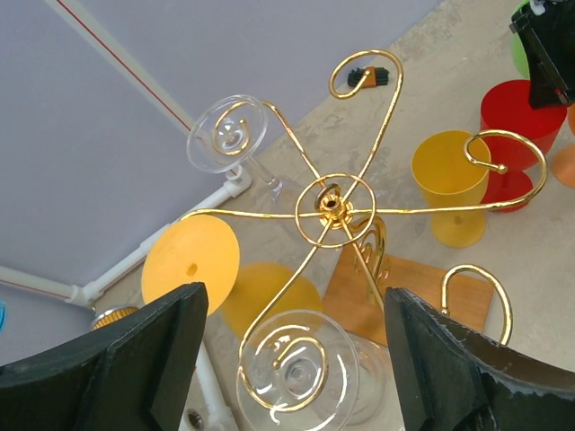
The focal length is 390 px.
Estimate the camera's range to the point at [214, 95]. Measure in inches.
The camera is 25.0 in from the point at [214, 95].
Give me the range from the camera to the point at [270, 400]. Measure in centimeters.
About 20.1 cm from the camera.
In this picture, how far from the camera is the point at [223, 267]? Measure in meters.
The depth is 0.251 m.
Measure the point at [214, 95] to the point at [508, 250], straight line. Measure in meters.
Just about 0.498 m.
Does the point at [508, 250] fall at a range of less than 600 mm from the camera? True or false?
True.
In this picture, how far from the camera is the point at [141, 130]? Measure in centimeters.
About 60.6 cm from the camera.
